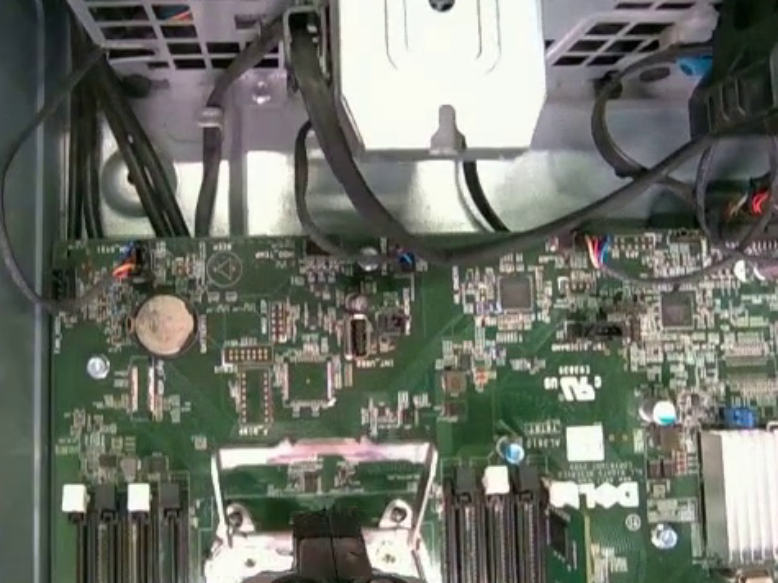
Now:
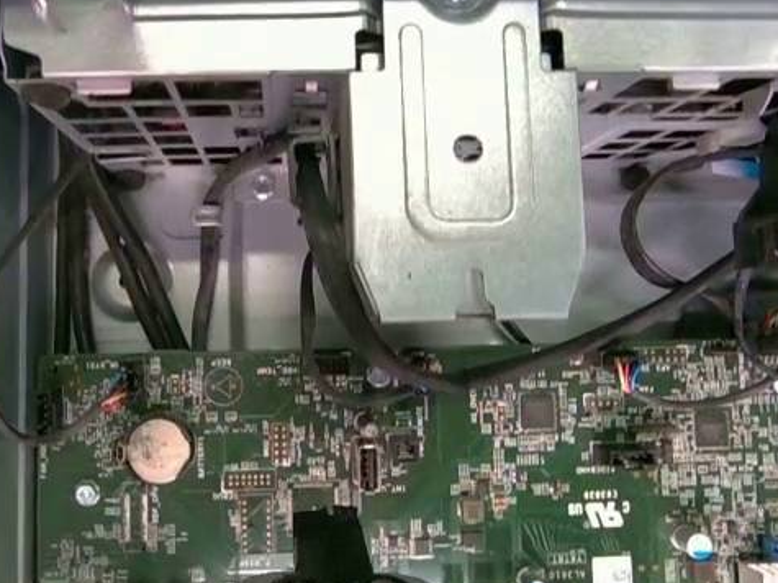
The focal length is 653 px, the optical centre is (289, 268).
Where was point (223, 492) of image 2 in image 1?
[224, 365]
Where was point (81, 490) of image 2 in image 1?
[92, 362]
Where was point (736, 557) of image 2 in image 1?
[699, 428]
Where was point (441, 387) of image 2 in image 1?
[426, 258]
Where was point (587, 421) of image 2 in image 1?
[561, 302]
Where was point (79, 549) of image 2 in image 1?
[90, 418]
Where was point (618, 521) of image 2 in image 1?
[590, 394]
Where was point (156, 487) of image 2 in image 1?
[162, 360]
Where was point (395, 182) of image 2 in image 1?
[377, 29]
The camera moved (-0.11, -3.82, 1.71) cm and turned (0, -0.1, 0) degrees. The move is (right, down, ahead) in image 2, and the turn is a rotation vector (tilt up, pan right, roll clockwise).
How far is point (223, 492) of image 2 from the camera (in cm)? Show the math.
Match in image 1: (224, 365)
Lens distortion: small
With the camera's turn undone = (224, 365) rotated by (0, 0.1, 0) degrees = (225, 365)
Disparity in y = 365 - 492 = -127 px
Pixels from centre = 365 - 268 = 97 px
Depth = (focal length * move down - pixels from centre * move ahead) / disparity = (653 * (-3.82) - 97 * 1.71) / (-127) = (-2494.46 - 165.87) / (-127) = -2660.33 / (-127) = 20.9 cm
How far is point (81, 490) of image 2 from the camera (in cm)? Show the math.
Match in image 1: (92, 362)
Lens distortion: small
With the camera's turn undone = (92, 362) rotated by (0, 0.1, 0) degrees = (93, 362)
Disparity in y = 362 - 490 = -128 px
Pixels from centre = 362 - 268 = 94 px
Depth = (focal length * move down - pixels from centre * move ahead) / disparity = (653 * (-3.82) - 94 * 1.71) / (-128) = (-2494.46 - 160.74) / (-128) = -2655.2 / (-128) = 20.7 cm
